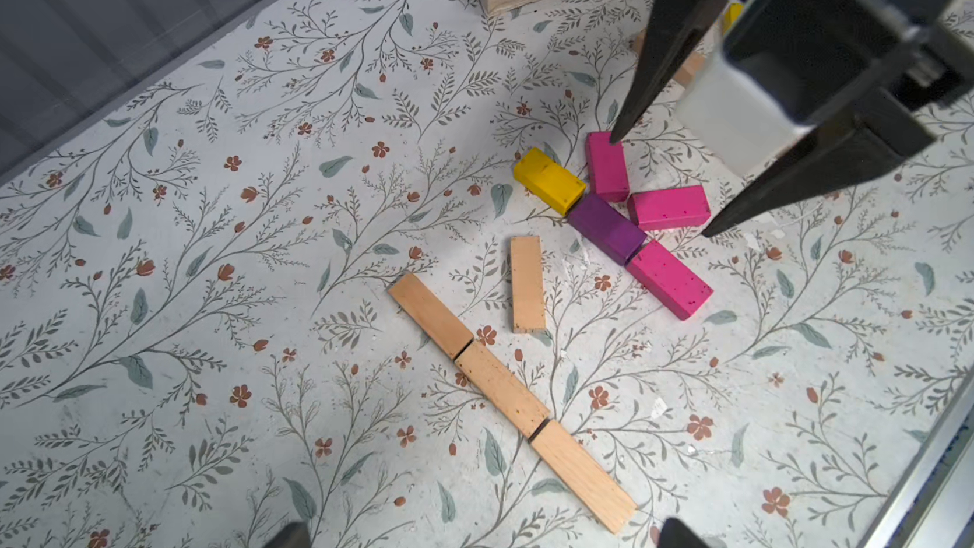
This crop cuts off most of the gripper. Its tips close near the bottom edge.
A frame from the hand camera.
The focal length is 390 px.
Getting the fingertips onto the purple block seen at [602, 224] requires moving 10 centimetres to the right, 1 centimetre up and 26 centimetres forward.
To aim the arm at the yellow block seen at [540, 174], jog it 5 centimetres to the right and 4 centimetres up.
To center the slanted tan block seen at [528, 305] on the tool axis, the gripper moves 4 centimetres to the right and 4 centimetres down.
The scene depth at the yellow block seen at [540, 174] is 34 centimetres.
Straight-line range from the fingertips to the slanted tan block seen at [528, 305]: 22 centimetres.
